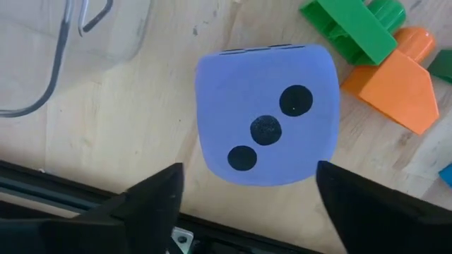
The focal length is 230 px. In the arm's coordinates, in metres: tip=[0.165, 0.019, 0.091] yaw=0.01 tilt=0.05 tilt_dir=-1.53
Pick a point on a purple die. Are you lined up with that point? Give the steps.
Purple die: pixel (267, 112)
Where the gripper would land: (246, 150)
Offset right in the picture ≈ 0.010 m
Offset up in the picture ≈ 0.023 m
Picture right, in the arm's axes = (cos(yaw), sin(yaw)) = (cos(0.01), sin(0.01)) = (1.000, 0.010)
Picture up, in the arm's axes = (-sin(yaw), cos(yaw)) = (-0.010, 1.000)
Move = offset right * picture right + offset up * picture up = 0.010 * (1.000, 0.010) + 0.023 * (-0.010, 1.000) = (0.010, 0.023) m
Target = tip + move = (0.165, 0.019) + (0.010, 0.023) = (0.175, 0.042) m
Length of the move = sqrt(0.010^2 + 0.023^2) = 0.025 m
Lined up (within 0.02 m)? 0.025 >= 0.02, so no
